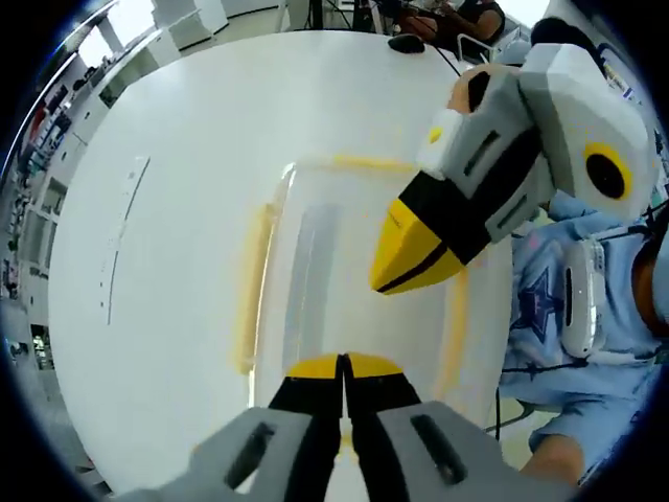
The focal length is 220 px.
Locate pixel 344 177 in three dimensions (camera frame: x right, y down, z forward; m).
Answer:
(0.005, -0.080, 0.236)

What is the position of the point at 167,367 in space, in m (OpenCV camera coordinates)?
(-0.215, 0.147, 0.181)

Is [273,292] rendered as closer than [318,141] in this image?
Yes

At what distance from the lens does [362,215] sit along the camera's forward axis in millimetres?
225

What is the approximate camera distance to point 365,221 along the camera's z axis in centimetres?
22.4

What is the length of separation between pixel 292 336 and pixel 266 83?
1.274 feet

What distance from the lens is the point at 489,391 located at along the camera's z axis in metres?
0.178

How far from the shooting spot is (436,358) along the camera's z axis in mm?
191

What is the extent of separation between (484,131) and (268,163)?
0.765 feet

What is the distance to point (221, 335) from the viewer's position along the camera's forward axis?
0.195 m

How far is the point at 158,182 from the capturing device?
0.240 meters

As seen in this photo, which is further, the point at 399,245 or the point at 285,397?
the point at 399,245

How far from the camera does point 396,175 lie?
0.237m

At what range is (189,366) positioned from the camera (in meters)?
0.184

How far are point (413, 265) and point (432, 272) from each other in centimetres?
1.3

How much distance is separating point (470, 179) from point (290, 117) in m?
0.266

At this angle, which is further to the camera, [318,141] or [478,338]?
[318,141]

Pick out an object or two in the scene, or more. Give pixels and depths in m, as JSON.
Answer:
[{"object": "round white table", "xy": [178, 146], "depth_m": 0.255}, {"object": "box", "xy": [314, 282], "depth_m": 0.209}]
